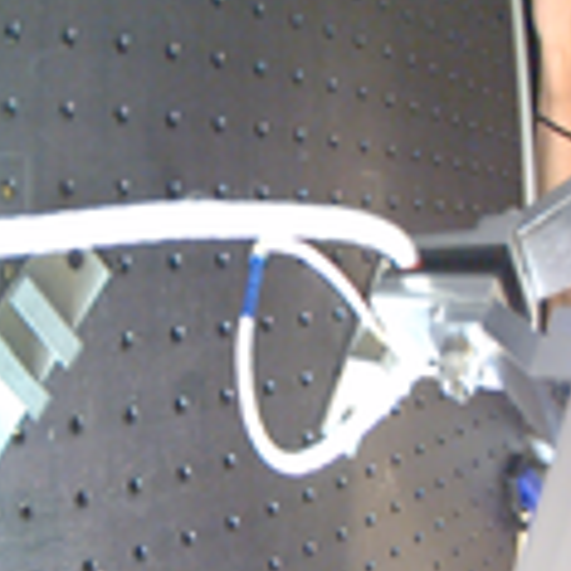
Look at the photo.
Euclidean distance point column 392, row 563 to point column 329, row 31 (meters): 0.261
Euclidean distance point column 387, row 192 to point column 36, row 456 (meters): 0.231
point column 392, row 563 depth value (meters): 0.324
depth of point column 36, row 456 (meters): 0.191
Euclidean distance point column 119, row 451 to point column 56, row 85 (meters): 0.122
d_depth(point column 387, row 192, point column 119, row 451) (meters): 0.103
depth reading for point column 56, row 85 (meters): 0.196
